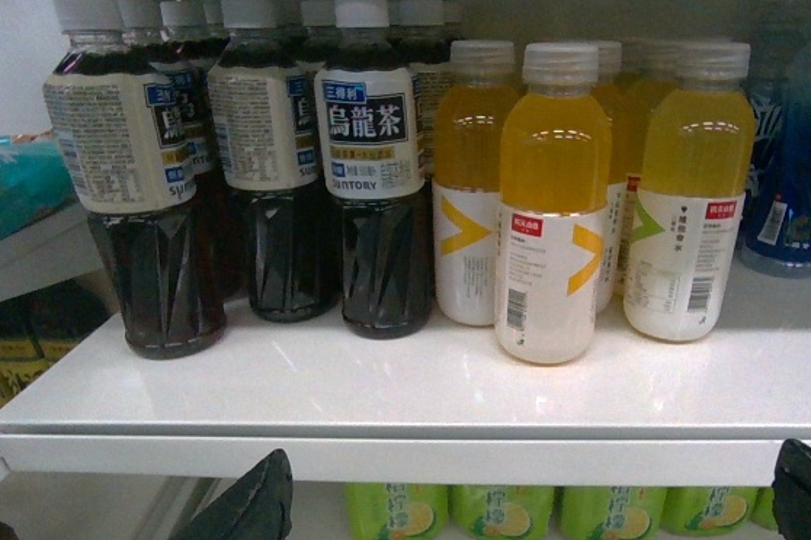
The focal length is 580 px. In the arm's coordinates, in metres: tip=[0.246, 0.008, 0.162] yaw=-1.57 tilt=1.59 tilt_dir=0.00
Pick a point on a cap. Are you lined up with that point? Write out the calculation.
Cap: at (79, 12)
Spot straight below the gripper: below the image
Error right in the image ≈ -0.222 m
Error up in the image ≈ 0.266 m
Image right, in the arm's axes = (cos(yaw), sin(yaw)) = (cos(-1.57), sin(-1.57)) = (0.001, -1.000)
Image up, in the arm's axes = (-sin(yaw), cos(yaw)) = (1.000, 0.001)
Move = error right × image right + error up × image up = -0.222 × (0.001, -1.000) + 0.266 × (1.000, 0.001) = (0.266, 0.222) m
Goal = tip + move = (0.246, 0.008) + (0.266, 0.222) = (0.512, 0.230) m
Length of the move = √(0.266² + 0.222²) = 0.346 m
Lined up (within 0.02 m)? 0.346 ≥ 0.02, so no
